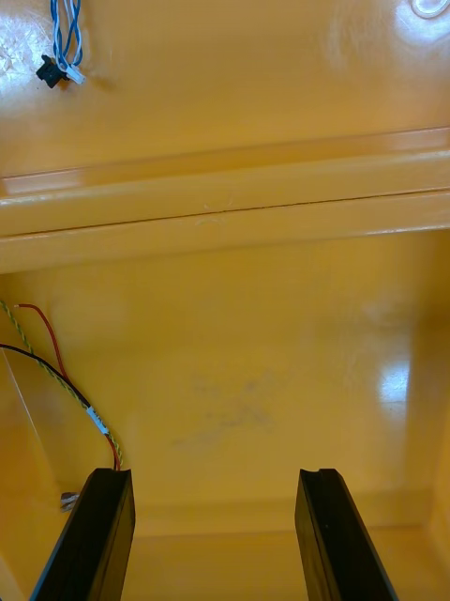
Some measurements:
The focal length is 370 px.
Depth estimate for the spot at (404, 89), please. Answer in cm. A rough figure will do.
I'd estimate 18 centimeters.
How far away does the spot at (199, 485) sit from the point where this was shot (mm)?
Depth: 293 millimeters.
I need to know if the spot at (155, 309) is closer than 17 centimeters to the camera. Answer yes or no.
No
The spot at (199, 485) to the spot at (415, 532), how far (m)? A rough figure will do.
Estimated: 0.19 meters.
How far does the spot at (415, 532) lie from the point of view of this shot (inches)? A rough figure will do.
It's 12 inches away.
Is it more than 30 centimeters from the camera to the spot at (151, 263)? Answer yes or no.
No
